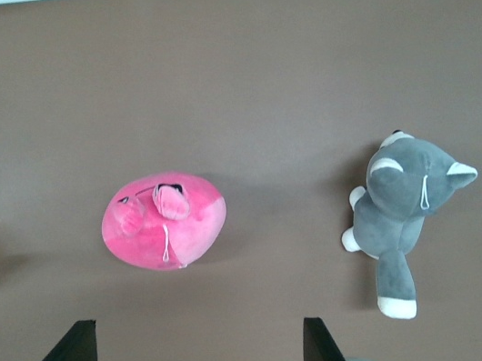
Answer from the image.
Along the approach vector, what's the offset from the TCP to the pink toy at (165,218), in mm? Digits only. 296
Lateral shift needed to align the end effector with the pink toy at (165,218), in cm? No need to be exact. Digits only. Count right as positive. -6
